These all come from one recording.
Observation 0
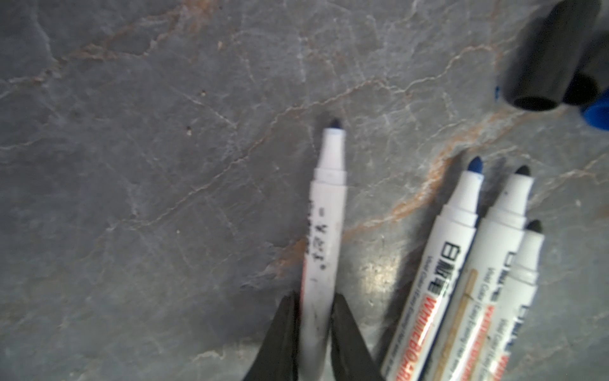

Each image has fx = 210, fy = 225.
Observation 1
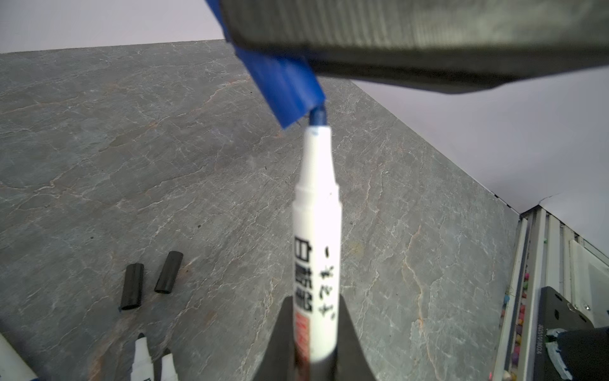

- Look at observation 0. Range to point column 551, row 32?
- 7.7 centimetres
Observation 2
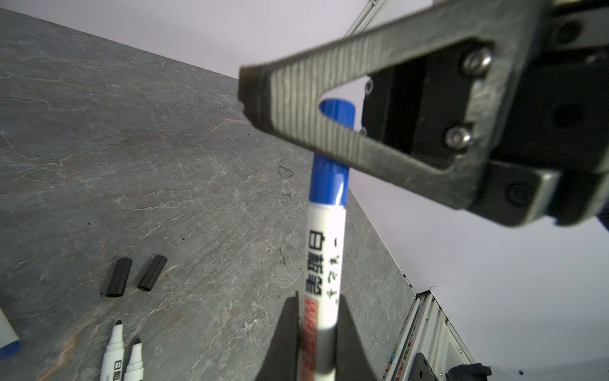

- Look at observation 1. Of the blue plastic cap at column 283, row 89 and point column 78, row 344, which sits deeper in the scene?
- point column 78, row 344
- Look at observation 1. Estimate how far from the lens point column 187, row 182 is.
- 26.8 centimetres
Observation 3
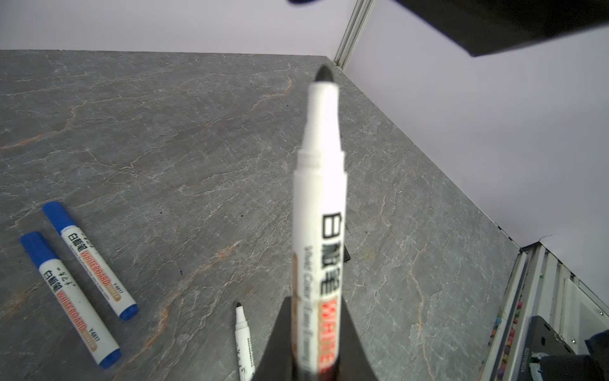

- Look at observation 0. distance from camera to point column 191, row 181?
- 8.9 centimetres
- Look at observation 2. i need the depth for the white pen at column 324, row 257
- 6.6 centimetres
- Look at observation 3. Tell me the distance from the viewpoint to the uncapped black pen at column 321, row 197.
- 4.8 centimetres
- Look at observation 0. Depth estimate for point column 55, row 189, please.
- 8.9 centimetres
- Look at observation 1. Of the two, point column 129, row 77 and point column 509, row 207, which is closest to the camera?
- point column 129, row 77
